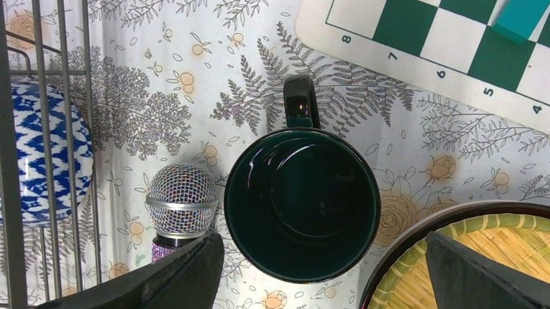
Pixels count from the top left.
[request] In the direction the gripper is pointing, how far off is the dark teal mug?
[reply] About 10.1 centimeters, forward only.
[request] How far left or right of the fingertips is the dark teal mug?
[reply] Roughly 1.8 centimeters left for the dark teal mug.
